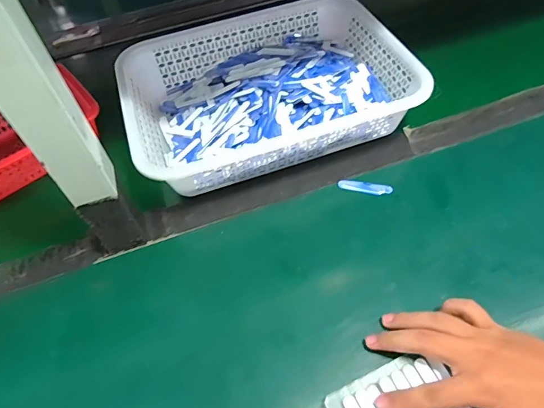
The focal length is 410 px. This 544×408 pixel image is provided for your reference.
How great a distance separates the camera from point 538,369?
0.32 meters

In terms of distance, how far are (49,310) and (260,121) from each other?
319 mm

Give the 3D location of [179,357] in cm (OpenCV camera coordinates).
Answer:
(-8.7, 14.5, 38.9)

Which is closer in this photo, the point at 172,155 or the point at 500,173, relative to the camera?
the point at 500,173

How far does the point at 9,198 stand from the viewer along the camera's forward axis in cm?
54.1

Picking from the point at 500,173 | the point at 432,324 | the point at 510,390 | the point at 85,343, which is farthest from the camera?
the point at 500,173

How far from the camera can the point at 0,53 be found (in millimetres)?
258

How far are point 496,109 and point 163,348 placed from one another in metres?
0.51

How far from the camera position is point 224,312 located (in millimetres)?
410

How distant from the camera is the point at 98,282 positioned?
43.8 centimetres

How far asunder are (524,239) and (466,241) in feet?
0.20

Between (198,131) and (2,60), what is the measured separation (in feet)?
0.97

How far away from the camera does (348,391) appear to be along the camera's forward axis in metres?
0.36

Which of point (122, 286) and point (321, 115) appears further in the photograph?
point (321, 115)

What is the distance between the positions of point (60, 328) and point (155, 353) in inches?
4.17

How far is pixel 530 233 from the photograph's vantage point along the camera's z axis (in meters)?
0.45

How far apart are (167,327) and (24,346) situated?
143mm

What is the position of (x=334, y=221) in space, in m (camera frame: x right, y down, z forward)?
(0.069, 0.019, 0.451)

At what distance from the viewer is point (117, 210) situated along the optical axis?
40.3 cm

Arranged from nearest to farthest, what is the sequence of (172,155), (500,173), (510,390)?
(510,390)
(500,173)
(172,155)

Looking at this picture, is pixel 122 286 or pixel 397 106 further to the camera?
pixel 397 106

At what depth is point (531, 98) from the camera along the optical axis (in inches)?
21.64

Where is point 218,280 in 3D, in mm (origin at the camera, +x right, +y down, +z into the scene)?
(-56, 79, 426)
